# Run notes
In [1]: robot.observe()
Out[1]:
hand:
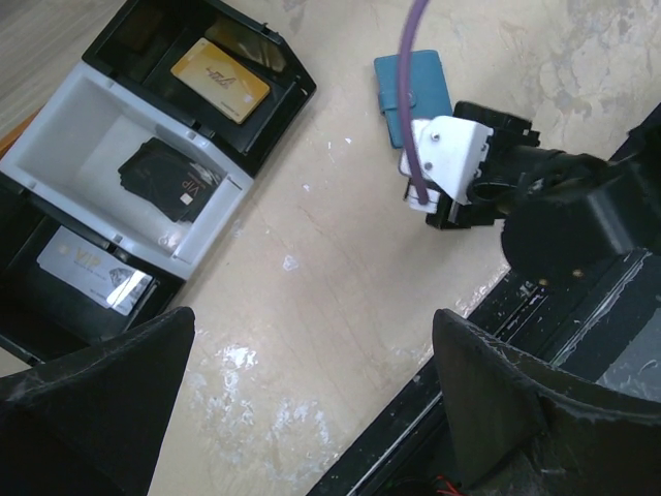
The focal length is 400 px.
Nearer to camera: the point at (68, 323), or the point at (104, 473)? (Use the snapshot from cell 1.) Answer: The point at (104, 473).
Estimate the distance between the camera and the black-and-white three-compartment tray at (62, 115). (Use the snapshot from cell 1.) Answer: 36.5cm.
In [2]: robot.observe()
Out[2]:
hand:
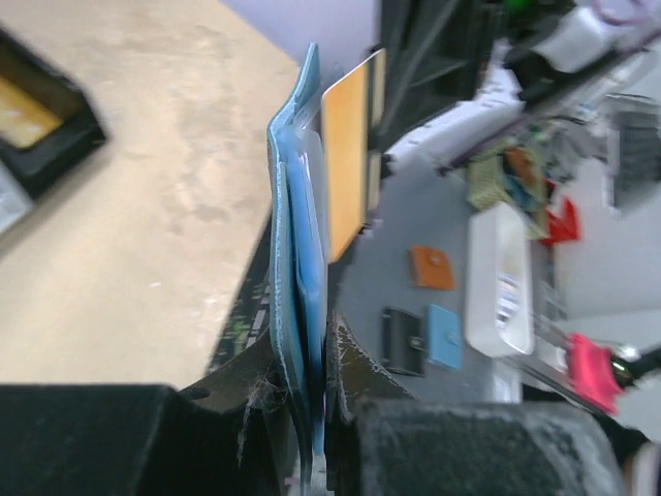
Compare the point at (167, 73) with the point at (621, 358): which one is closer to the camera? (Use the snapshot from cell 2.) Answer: The point at (167, 73).
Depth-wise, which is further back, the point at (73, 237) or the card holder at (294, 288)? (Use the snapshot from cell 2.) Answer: The point at (73, 237).
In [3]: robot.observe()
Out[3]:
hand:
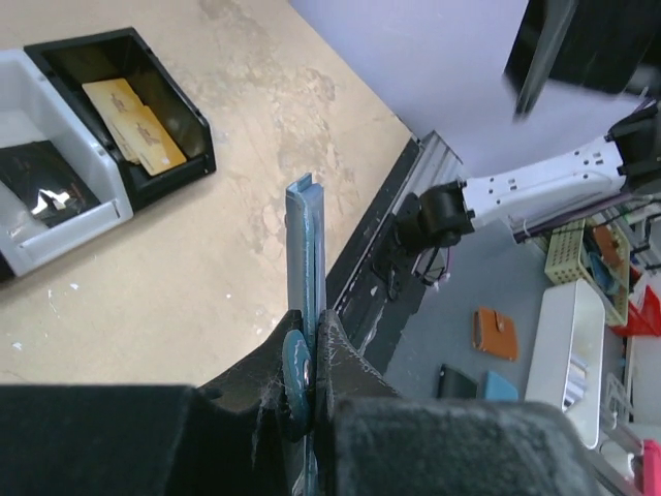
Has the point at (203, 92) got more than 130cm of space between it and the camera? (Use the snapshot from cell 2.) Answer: No.
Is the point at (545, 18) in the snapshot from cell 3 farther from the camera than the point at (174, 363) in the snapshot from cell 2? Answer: No.
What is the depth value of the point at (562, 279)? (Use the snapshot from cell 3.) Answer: 89.1cm.
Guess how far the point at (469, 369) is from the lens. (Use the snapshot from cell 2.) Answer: 75.5cm.
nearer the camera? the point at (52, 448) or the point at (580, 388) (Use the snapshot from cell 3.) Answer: The point at (52, 448).
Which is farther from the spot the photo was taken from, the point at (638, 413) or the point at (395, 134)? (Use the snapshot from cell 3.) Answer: The point at (638, 413).
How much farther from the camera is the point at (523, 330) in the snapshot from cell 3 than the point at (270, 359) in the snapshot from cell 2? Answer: 71.4cm.
